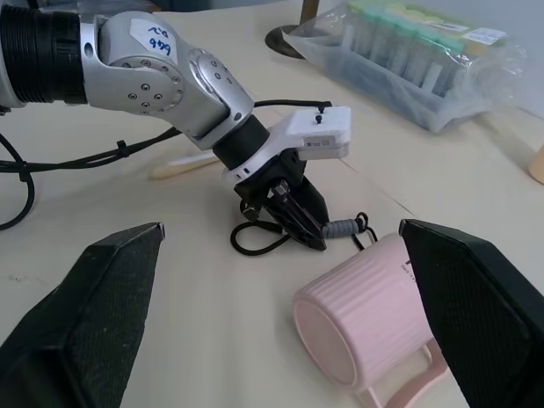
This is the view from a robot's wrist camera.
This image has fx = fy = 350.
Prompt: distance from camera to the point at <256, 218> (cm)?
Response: 32.0 cm

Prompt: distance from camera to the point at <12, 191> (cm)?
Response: 32.7 cm

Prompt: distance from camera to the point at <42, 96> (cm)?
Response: 21.7 cm

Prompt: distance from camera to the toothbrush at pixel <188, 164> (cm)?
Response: 37.5 cm

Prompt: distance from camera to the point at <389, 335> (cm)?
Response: 21.2 cm

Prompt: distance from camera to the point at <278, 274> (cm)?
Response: 30.7 cm

